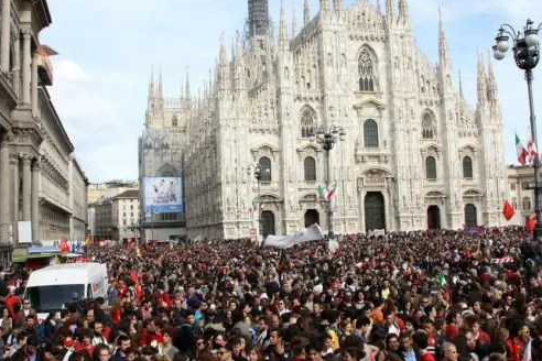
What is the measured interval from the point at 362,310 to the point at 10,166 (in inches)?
1049

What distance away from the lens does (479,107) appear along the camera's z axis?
5957 cm

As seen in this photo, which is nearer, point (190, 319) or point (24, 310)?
point (190, 319)

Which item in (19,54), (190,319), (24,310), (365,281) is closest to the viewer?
(190,319)

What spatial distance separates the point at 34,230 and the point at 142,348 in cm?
3151

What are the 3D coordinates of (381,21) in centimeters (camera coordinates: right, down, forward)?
(968, -1391, 5854)

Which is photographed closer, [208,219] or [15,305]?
[15,305]

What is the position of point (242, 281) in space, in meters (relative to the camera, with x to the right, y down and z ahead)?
(-0.79, 2.85, 19.04)

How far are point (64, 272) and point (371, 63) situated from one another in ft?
152

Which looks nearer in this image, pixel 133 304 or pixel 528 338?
pixel 528 338

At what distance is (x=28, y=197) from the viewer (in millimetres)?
35290

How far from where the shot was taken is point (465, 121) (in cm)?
5956

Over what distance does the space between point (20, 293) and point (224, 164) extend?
3448cm

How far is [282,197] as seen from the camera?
2120 inches

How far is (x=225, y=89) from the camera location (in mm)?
52813

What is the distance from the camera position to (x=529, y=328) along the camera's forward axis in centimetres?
854

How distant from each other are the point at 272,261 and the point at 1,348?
16329 mm

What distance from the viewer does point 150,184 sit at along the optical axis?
7516 centimetres

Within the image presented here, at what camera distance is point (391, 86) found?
57.4 metres

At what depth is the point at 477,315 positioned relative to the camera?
10141 millimetres

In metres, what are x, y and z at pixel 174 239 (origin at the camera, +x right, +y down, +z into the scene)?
(-11.14, 6.81, 78.00)

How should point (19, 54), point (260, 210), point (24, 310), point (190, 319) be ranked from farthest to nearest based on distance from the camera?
point (260, 210) > point (19, 54) > point (24, 310) > point (190, 319)

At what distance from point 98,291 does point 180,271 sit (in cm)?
683
